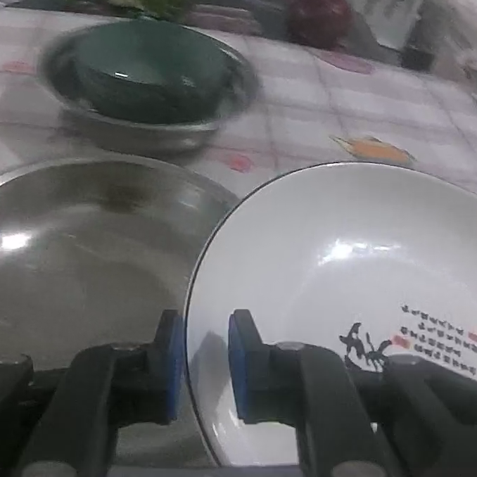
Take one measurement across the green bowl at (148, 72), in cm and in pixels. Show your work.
Real size ≈ 11.1 cm
Edge pixels: (76, 71), (228, 71)
Apparent size = 228 - 76 = 152 px
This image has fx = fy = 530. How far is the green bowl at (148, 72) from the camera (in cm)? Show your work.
Distance = focal length × real size / apparent size = 530 × 11.1 / 152 = 38.7 cm
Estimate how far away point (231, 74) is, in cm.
39.6
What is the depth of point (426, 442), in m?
0.068
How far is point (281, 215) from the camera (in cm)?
20.1
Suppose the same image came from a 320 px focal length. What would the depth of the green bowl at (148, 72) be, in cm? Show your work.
Distance = focal length × real size / apparent size = 320 × 11.1 / 152 = 23.4 cm
